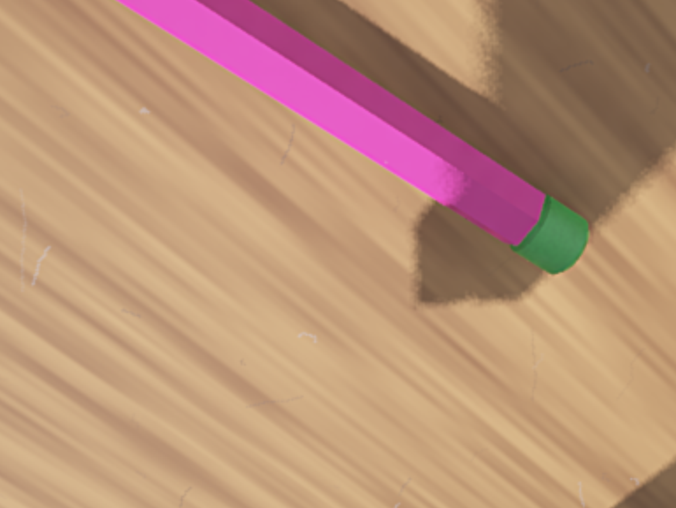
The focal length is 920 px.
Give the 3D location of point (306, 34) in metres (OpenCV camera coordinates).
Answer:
(-0.004, -0.031, 0.131)

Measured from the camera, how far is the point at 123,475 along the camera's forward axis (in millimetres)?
176

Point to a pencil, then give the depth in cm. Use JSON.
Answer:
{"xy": [304, 78], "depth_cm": 12.4}

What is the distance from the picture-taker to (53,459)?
17.5 cm

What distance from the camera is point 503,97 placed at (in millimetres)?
133

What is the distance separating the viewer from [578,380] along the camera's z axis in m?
0.16

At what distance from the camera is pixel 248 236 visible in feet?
0.49

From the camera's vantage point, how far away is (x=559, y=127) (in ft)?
0.44

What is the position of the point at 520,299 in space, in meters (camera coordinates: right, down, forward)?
(0.030, 0.008, 0.150)

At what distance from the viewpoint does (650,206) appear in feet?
0.46

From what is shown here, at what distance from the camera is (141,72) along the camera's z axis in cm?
13.6
